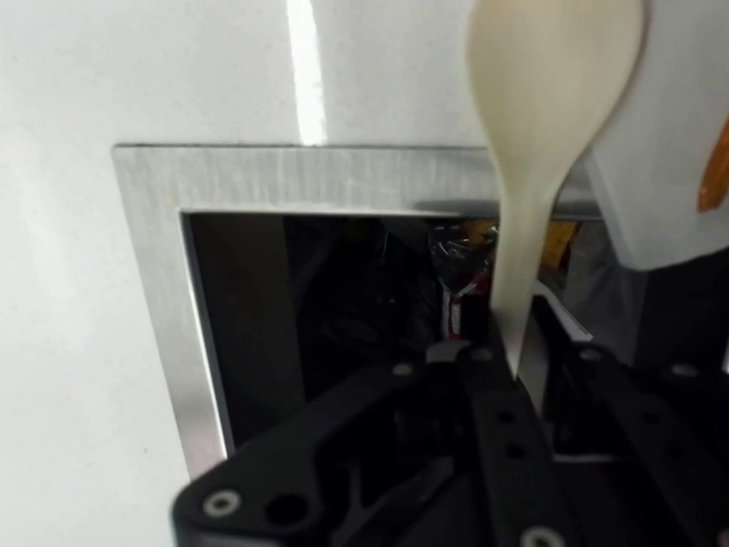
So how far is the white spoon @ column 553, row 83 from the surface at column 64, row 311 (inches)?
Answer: 6 inches
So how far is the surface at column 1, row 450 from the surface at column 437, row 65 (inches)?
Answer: 8 inches
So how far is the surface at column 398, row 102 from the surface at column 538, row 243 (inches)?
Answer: 2 inches
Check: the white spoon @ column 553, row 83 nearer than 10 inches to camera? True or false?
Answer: True
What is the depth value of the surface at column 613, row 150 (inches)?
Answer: 5 inches
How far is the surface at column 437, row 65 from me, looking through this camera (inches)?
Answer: 5 inches
